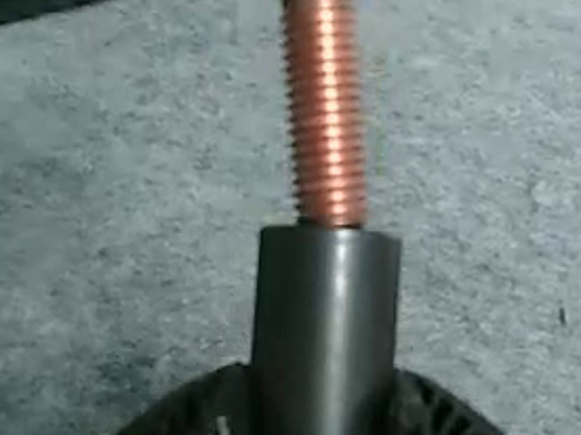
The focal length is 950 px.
**Can you tell how far the dark sleeve at pixel (325, 364) is from the camera?
1: 18 centimetres 2: 12 centimetres**
2

**Depth of the point at (76, 45) minus depth of the point at (47, 272)?
1: 9 centimetres 2: 1 centimetre 3: 5 centimetres 4: 2 centimetres**
1

**Estimate depth: the point at (68, 217).
1: 115 centimetres 2: 57 centimetres 3: 28 centimetres**
3

